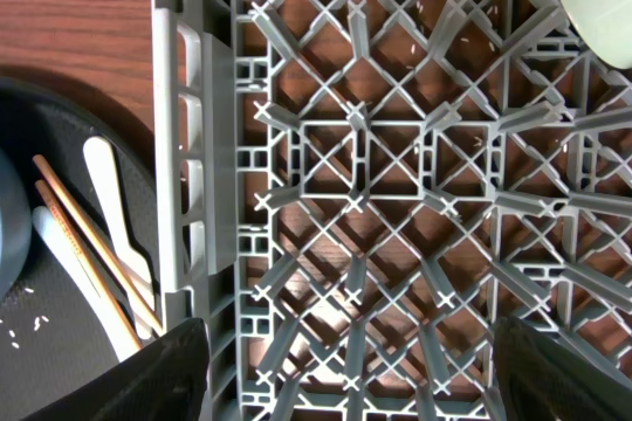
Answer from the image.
- If this photo were rotated 180 degrees, which side would the white cup @ (627,28) be on, right or left?
- left
- If the arm adds an item to the right end of the row formed by the white spoon @ (97,147) and the white cup @ (627,28), which one does it go next to, the white cup @ (627,28) or the white spoon @ (97,147)?
- the white cup
- Pulled directly away from the camera, would the white cup @ (627,28) lead the way ahead of the white spoon @ (97,147)?
- no
- With only the camera's flash as light, would the white cup @ (627,28) receive less flash light than the white spoon @ (97,147)?
- no
